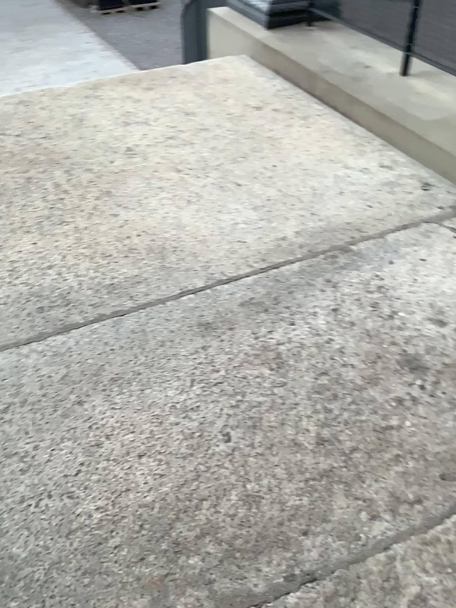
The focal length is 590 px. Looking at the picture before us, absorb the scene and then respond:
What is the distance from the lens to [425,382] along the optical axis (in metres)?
1.85

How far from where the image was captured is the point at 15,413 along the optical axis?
178 cm

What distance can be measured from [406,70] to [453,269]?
1695 mm

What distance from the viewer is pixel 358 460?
1.63 m

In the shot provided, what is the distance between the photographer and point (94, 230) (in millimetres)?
2566

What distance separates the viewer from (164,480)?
1.59 meters

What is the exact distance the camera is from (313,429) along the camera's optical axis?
67.7 inches

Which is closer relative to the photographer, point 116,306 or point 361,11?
point 116,306

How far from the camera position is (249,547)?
1.43m

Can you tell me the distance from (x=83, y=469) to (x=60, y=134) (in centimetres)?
231

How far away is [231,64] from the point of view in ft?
14.1

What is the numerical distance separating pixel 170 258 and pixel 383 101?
165 cm

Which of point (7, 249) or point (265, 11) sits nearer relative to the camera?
point (7, 249)

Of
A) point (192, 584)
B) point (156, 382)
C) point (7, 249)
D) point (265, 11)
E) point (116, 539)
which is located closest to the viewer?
point (192, 584)

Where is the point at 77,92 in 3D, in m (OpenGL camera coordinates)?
(-0.98, 1.38, -3.92)

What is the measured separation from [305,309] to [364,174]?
1075 millimetres

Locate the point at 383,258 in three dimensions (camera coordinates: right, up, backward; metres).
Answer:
(0.62, 0.18, -2.36)

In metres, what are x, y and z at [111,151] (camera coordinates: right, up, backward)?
(-0.62, 0.81, -3.18)

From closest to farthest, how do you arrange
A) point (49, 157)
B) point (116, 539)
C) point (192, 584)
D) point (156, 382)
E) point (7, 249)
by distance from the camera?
point (192, 584)
point (116, 539)
point (156, 382)
point (7, 249)
point (49, 157)

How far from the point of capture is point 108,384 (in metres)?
1.86

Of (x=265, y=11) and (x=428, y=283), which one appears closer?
(x=428, y=283)

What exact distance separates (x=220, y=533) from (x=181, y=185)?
1813 millimetres

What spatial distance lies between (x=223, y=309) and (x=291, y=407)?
0.51 meters
